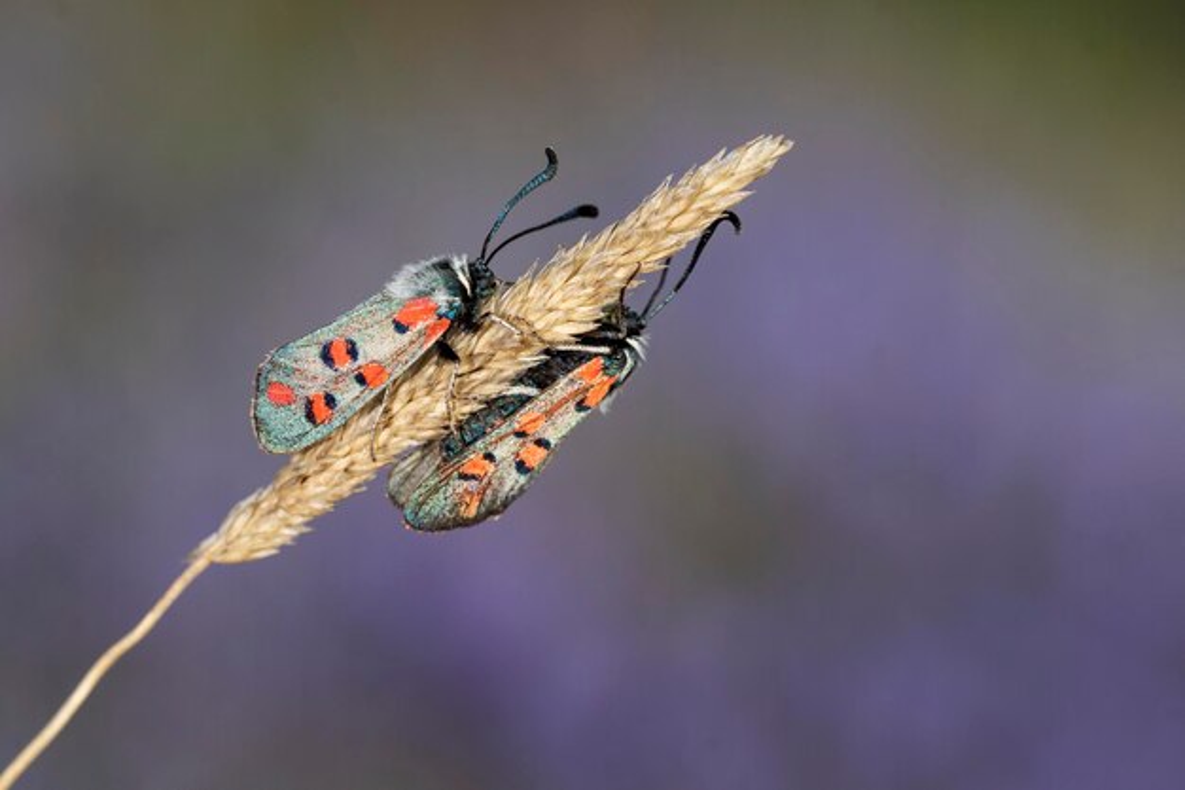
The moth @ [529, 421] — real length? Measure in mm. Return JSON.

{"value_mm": 27}

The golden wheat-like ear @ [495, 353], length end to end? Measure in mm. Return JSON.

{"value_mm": 40}

